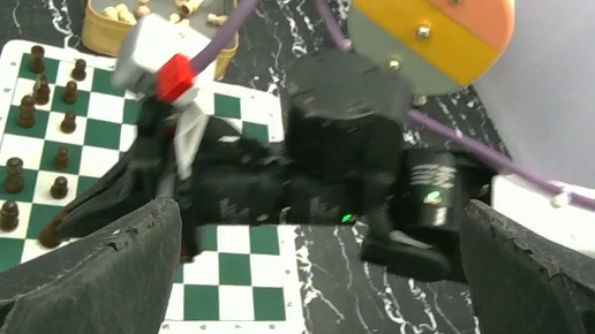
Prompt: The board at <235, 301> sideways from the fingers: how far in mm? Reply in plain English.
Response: 93 mm left, roughly.

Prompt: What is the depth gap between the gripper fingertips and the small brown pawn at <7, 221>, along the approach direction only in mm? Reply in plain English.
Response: The small brown pawn at <7, 221> is 154 mm ahead.

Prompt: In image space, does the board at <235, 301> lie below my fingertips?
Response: Yes.

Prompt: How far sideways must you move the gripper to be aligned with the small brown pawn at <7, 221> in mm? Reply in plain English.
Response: Close to 286 mm left.

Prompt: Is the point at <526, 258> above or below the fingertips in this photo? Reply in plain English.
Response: The point at <526, 258> appears below the fingertips in the photo.

